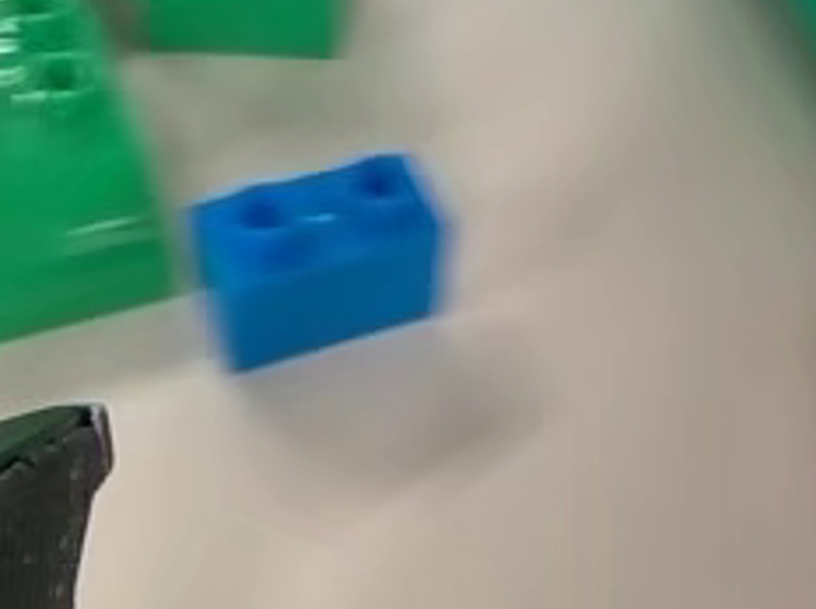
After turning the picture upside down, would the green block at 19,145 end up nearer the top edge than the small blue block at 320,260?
No

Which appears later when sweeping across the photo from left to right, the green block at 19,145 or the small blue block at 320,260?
The small blue block

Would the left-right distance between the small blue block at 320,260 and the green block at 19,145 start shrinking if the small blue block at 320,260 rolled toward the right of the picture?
No

